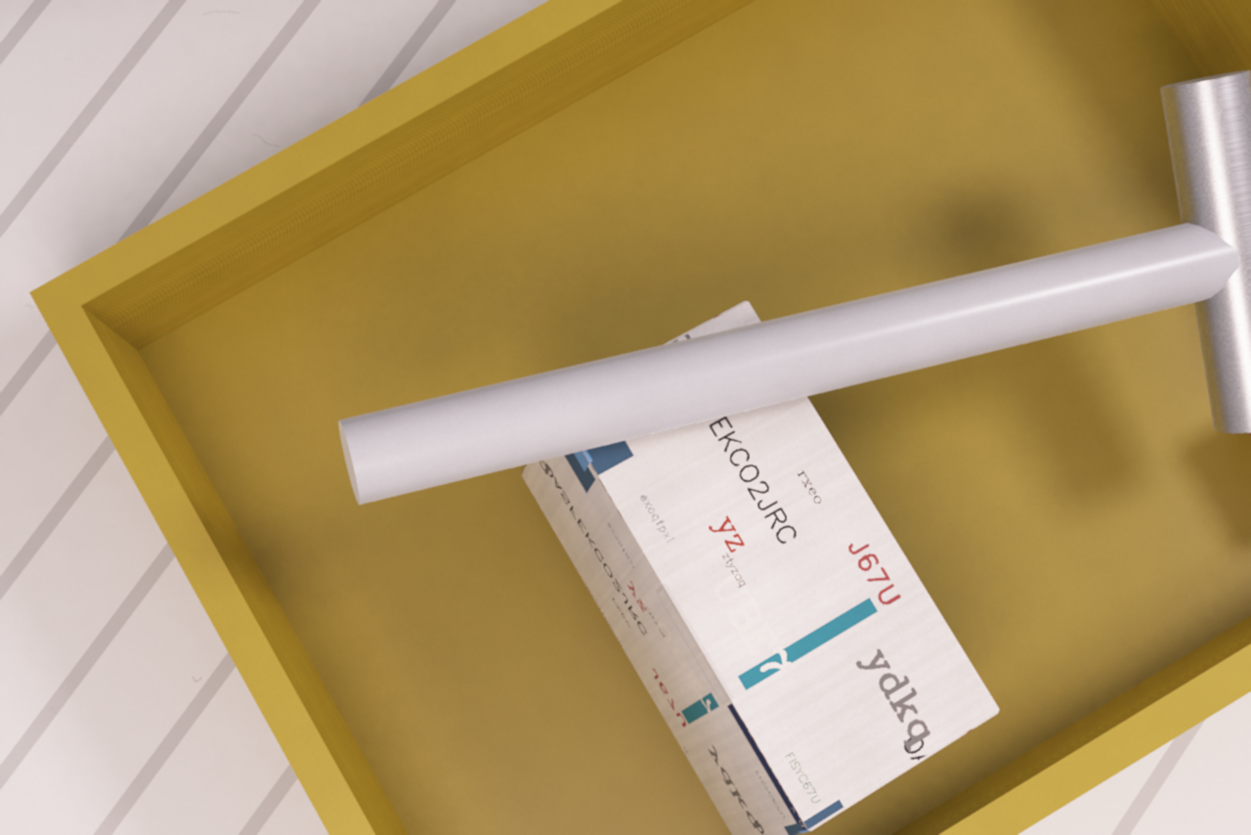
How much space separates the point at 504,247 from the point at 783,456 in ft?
0.51

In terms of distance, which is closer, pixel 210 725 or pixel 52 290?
pixel 52 290

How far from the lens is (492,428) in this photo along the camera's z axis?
0.56 meters

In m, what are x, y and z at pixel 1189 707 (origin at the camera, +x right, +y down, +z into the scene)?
(0.171, 0.088, 0.600)

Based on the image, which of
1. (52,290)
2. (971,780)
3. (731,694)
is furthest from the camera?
(971,780)

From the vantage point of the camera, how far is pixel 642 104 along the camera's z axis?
0.71 meters

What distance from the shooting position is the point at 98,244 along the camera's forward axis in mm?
703

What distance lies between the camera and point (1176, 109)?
60.8 centimetres

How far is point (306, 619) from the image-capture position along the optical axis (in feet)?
2.22

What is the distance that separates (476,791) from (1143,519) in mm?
247

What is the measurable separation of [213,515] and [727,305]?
0.629 feet

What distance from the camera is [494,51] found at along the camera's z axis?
0.64 m

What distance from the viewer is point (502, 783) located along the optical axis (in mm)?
668

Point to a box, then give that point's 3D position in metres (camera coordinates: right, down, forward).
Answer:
(763,608), at (0.041, 0.056, 0.580)

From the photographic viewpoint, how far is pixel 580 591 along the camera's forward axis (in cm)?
67.9

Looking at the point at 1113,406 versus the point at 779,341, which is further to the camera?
the point at 1113,406

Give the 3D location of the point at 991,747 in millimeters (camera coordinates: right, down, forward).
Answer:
(124, 112, 669)

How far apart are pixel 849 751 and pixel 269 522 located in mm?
227
